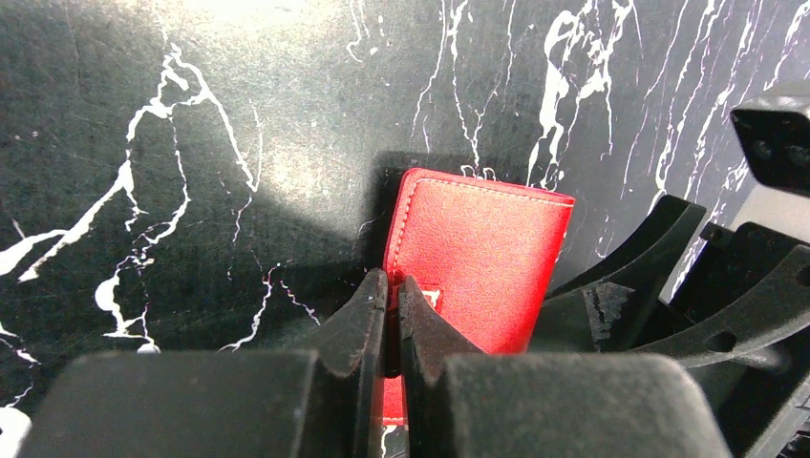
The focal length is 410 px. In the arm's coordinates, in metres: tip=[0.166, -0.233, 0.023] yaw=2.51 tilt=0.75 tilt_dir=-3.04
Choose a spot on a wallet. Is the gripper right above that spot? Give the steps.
Wallet: at (477, 234)
Spot straight below the gripper: (373, 269)
Gap right in the image ≈ 0.030 m
Gap up in the image ≈ 0.015 m
Image right, in the arm's axes = (cos(yaw), sin(yaw)) = (cos(2.51), sin(2.51)) = (-0.807, 0.590)
Image up, in the arm's axes = (-sin(yaw), cos(yaw)) = (-0.590, -0.807)
Move = gap right × image right + gap up × image up = 0.030 × (-0.807, 0.590) + 0.015 × (-0.590, -0.807) = (-0.033, 0.006) m
New position = tip + move = (0.166, -0.233) + (-0.033, 0.006) = (0.133, -0.227) m
Distance to move = √((-0.033)² + 0.006²) = 0.034 m
Lined up (within 0.02 m)? 0.034 ≥ 0.02, so no
